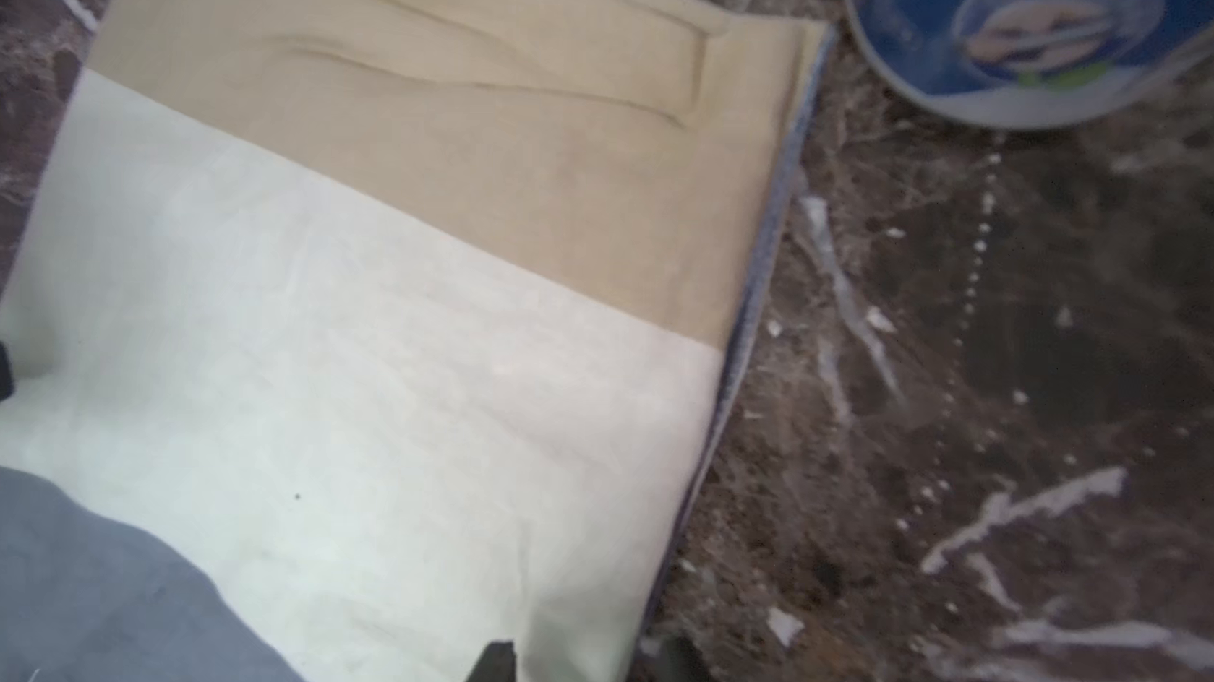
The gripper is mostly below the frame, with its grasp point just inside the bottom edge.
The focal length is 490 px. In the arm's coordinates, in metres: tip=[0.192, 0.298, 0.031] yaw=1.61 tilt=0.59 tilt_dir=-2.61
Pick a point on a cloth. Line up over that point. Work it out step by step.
Cloth: pixel (380, 306)
Spot straight below the gripper: (604, 636)
Error right in the image ≈ -0.051 m
Error up in the image ≈ 0.071 m
Image right, in the arm's axes = (cos(yaw), sin(yaw)) = (cos(1.61), sin(1.61)) = (-0.039, 0.999)
Image up, in the arm's axes = (-sin(yaw), cos(yaw)) = (-0.999, -0.039)
Move = error right · image right + error up · image up = -0.051 · (-0.039, 0.999) + 0.071 · (-0.999, -0.039) = (-0.069, -0.054) m
New position = tip + move = (0.192, 0.298) + (-0.069, -0.054) = (0.123, 0.244) m
Length of the move = √((-0.069)² + (-0.054)²) = 0.088 m
Lined up to begin with (within 0.02 m)? 0.088 ≥ 0.02, so no
